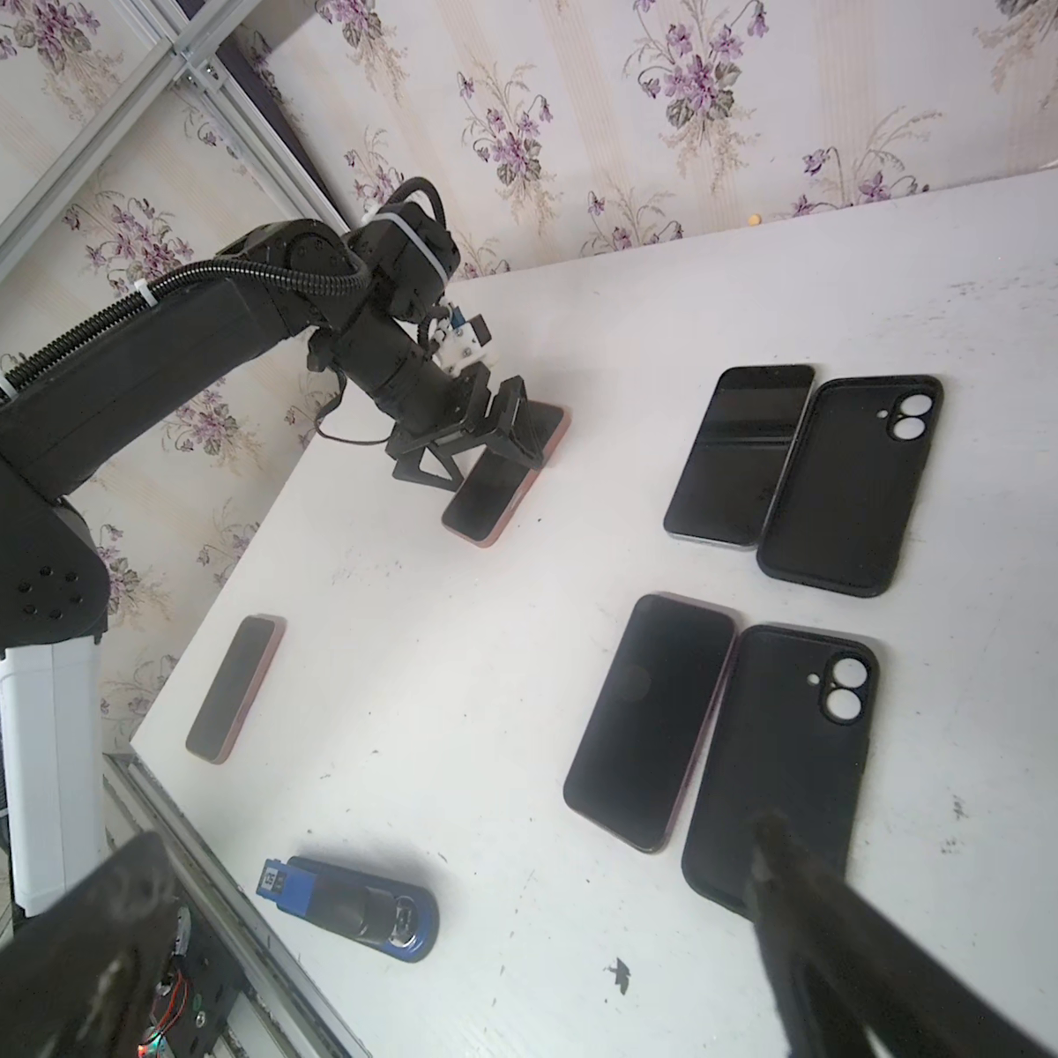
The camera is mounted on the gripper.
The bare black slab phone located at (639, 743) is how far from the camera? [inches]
14.9 inches
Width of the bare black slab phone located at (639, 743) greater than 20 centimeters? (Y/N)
N
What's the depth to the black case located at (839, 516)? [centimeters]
38.0 centimeters
